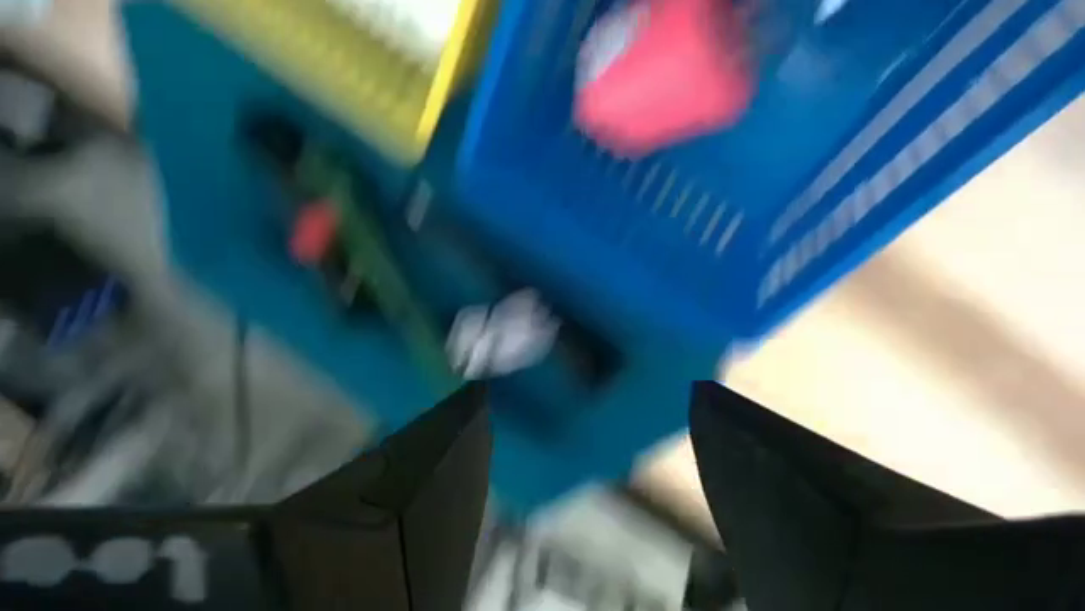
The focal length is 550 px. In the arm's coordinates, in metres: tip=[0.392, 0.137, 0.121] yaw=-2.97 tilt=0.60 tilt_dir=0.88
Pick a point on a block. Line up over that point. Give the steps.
Block: pixel (660, 77)
Where the gripper would land: (737, 160)
Gap right in the picture ~ -0.024 m
Gap up in the picture ~ 0.032 m
Picture right, in the arm's axes = (cos(yaw), sin(yaw)) = (cos(-2.97), sin(-2.97)) = (-0.985, -0.171)
Picture up, in the arm's axes = (-sin(yaw), cos(yaw)) = (0.171, -0.985)
Move = gap right * picture right + gap up * picture up = -0.024 * (-0.985, -0.171) + 0.032 * (0.171, -0.985) = (0.029, -0.027) m
New position = tip + move = (0.392, 0.137) + (0.029, -0.027) = (0.421, 0.110) m
Distance to move = sqrt(0.029**2 + (-0.027)**2) = 0.040 m
Lined up before moving (within 0.02 m)? 0.040 >= 0.02, so no
